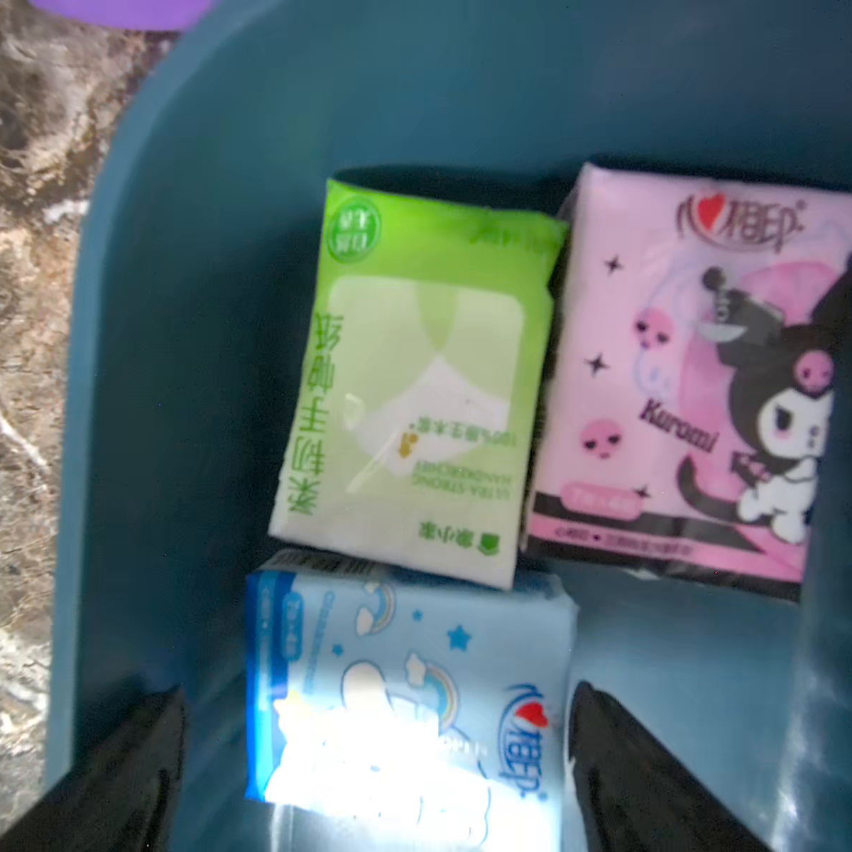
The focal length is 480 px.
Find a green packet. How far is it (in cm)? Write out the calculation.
Position in the image: (432, 312)
Opposite edges: (303, 363), (536, 403)
Apparent span = √((536 − 303)² + (403 − 363)²) = 236 px
Real span ≈ 4.6 cm
Depth = focal length × real span / apparent span = 480 × 4.6 / 236 = 9.4 cm
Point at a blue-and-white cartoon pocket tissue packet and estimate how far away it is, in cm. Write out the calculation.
Position in the image: (404, 669)
Opposite edges: (248, 686), (565, 716)
Apparent span = √((565 − 248)² + (716 − 686)²) = 318 px
Real span ≈ 6.1 cm
Depth = focal length × real span / apparent span = 480 × 6.1 / 318 = 9.2 cm
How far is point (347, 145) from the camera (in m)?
0.091
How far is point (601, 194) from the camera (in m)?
0.087
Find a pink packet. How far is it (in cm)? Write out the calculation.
Position in the image: (712, 270)
Opposite edges: (558, 350), (833, 397)
Apparent span = √((833 − 558)² + (397 − 350)²) = 279 px
Real span ≈ 4.7 cm
Depth = focal length × real span / apparent span = 480 × 4.7 / 279 = 8.1 cm
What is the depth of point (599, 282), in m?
0.088
